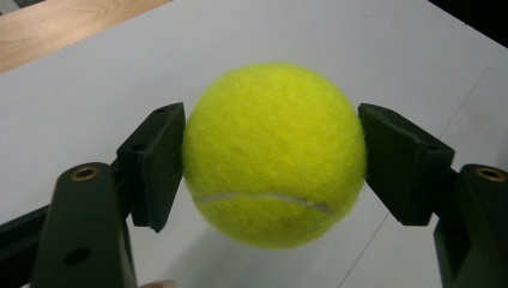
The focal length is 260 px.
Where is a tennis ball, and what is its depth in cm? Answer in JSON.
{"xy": [273, 155], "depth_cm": 7.0}
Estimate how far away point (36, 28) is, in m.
0.271
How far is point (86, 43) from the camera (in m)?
0.242
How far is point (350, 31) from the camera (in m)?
0.306
